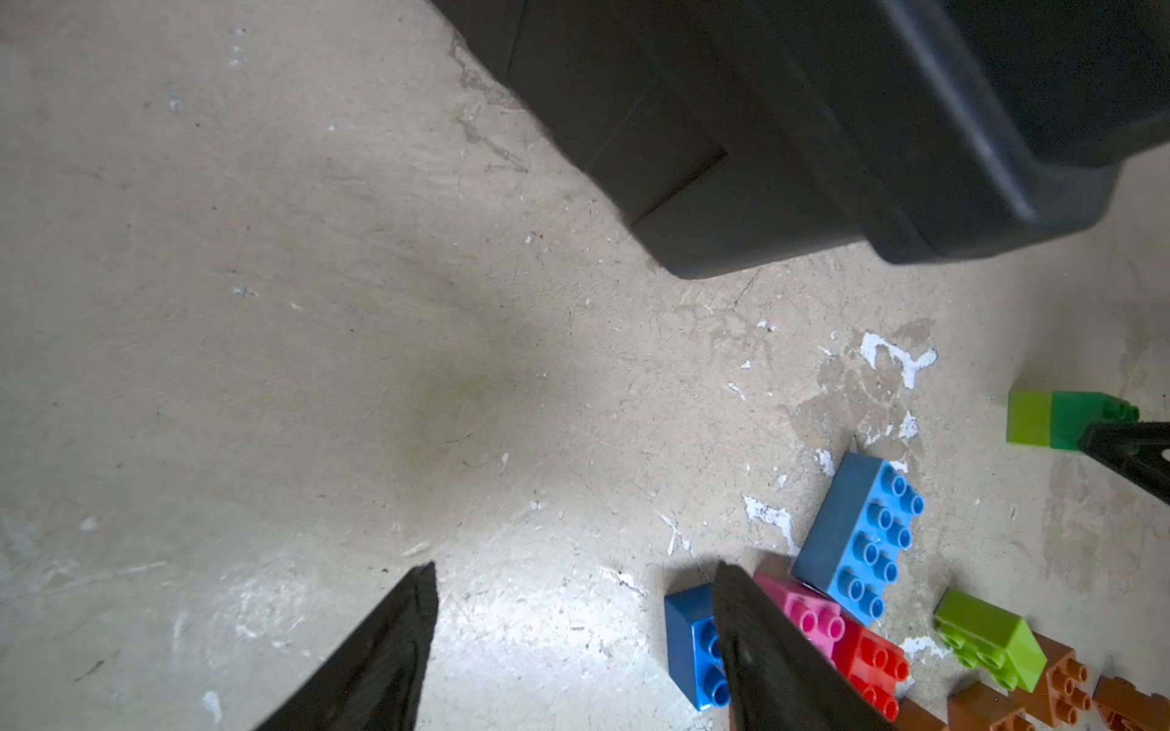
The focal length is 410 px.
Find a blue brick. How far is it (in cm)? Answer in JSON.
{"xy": [859, 536], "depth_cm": 18.2}
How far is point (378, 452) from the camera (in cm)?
13.4
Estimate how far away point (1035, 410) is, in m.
0.246
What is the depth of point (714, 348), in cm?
18.1
